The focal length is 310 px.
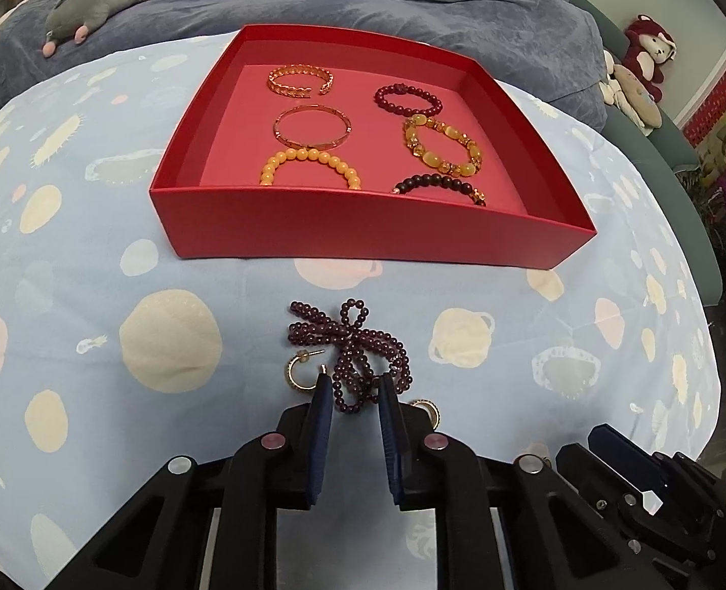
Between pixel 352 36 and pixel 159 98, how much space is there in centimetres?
19.0

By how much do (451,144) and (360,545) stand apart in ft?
0.916

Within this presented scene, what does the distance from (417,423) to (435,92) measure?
32.3 cm

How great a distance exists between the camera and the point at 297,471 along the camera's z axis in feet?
0.221

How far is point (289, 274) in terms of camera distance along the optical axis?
0.492ft

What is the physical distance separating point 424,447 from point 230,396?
85mm

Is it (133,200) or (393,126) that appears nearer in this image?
(133,200)

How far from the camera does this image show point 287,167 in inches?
7.06

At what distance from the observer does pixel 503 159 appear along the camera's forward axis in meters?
0.238

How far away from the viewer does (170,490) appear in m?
0.052

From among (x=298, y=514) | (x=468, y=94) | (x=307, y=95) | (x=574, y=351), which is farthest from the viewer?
(x=468, y=94)

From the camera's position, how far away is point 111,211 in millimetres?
140

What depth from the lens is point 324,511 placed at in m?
0.107

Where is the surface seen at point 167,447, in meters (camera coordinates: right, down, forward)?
(-0.083, 0.065, 0.102)

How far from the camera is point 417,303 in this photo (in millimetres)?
160

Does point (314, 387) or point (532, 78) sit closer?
point (314, 387)

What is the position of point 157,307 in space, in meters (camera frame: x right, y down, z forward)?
(-0.098, 0.006, 0.126)

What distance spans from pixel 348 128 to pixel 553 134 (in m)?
0.315

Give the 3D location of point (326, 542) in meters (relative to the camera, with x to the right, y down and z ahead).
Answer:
(-0.015, 0.105, 0.101)

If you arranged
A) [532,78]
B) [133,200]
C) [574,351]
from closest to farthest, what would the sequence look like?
[133,200], [574,351], [532,78]

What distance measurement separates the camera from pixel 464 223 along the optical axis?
0.456 ft

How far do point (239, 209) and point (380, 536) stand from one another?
15.1cm

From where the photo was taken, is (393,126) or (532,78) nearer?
(393,126)
